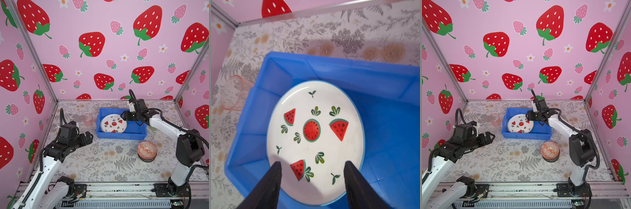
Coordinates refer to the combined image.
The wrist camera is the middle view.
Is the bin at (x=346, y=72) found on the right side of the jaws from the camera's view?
yep
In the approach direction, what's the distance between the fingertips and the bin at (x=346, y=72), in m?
0.121m from the fingertips.
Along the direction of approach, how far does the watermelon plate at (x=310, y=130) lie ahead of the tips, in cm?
12.3cm forward.
